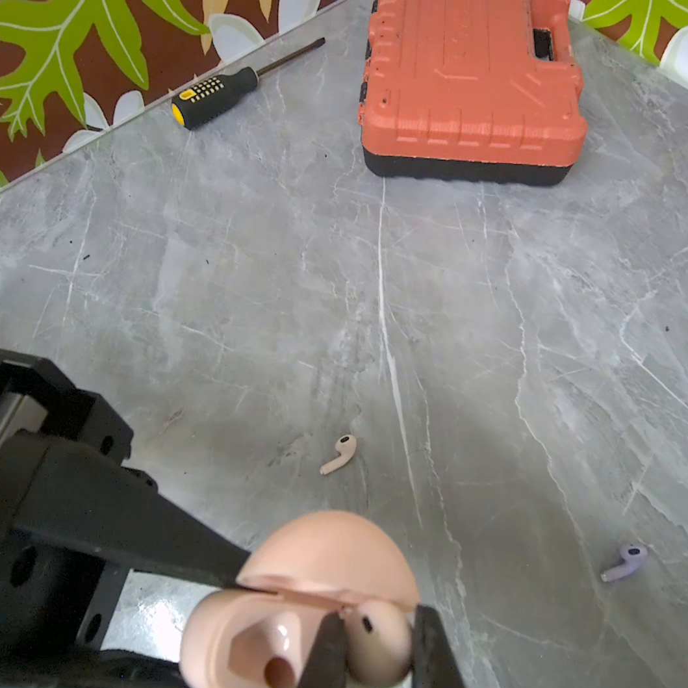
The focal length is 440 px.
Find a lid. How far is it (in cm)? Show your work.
Pixel: (334, 546)
Endpoints: (262, 544), (410, 568)
Apparent span = sqrt((410 - 262)**2 + (568 - 544)**2) = 150 px
True span ~ 3.5 cm
Depth = focal length * true span / apparent span = 440 * 3.5 / 150 = 10.3 cm
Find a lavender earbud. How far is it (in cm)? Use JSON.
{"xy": [629, 564], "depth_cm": 28.2}
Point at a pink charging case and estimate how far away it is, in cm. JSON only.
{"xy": [233, 648], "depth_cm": 9.1}
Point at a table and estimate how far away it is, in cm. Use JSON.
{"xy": [590, 337], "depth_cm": 35.1}
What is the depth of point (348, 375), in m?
0.34
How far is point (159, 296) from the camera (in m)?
0.37
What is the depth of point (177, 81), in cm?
52.2
